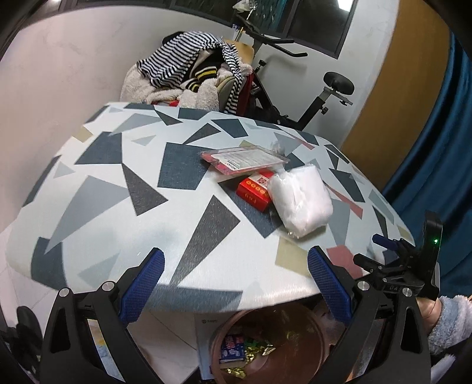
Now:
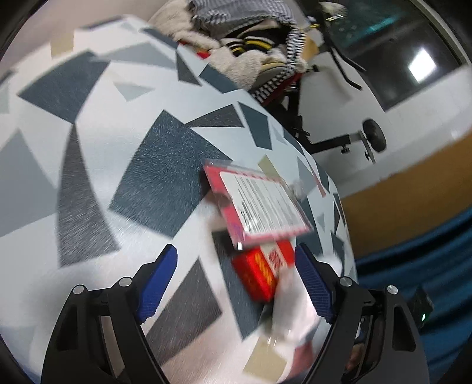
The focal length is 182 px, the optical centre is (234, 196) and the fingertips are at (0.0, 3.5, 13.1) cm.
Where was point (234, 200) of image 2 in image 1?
[221, 161]
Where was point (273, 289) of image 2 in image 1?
[268, 195]
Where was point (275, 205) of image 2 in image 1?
[254, 158]
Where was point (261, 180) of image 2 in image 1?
[242, 151]
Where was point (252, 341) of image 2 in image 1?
[274, 238]
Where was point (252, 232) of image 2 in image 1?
[236, 169]
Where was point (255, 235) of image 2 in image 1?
[239, 170]
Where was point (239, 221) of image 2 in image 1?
[227, 167]
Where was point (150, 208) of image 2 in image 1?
[179, 182]
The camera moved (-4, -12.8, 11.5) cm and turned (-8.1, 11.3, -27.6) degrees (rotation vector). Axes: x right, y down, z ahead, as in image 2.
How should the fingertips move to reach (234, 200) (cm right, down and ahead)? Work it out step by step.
Same point in image 1: (221, 161)
Lens distortion: small
With the camera's turn undone = (221, 161) rotated by (8.1, -11.3, 27.6) degrees = (210, 122)
Parallax in y = 122 − 200 = -78 px
Pixels from centre = 122 − 196 = -74 px
Depth = (focal length × move down − pixels from centre × move ahead) ÷ parallax = (182 × (-12.8) − (-74) × 11.5) ÷ (-78) = (-2329.6 − (-851)) ÷ (-78) = -1478.6 ÷ (-78) = 19.0 cm
Right of the camera = (x − centre x) × depth ÷ focal length = (234 − 234) × 19.0 ÷ 182 = 0.0 cm
Down from the camera = (y − centre y) × depth ÷ focal length = (200 − 196) × 19.0 ÷ 182 = 0.4 cm
From the fingertips = (right, down, depth) − fingertips = (0.0, 0.4, 19.0) − (0.0, 3.5, 13.1) = (0.0, -3.1, 5.9) cm
Is that point where the fingertips would close? no
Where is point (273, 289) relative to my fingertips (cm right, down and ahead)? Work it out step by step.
Same point in image 1: (268, 195)
Lens distortion: too large to triangulate
Estimated depth ≈ 17.6 cm
Right of the camera ≈ 4.3 cm
Down from the camera ≈ 10.1 cm
From the fingertips = (right, down, depth) − fingertips = (4.3, 10.1, 17.6) − (0.0, 3.5, 13.1) = (4.3, 6.6, 4.5) cm
Is that point where the fingertips would close? no
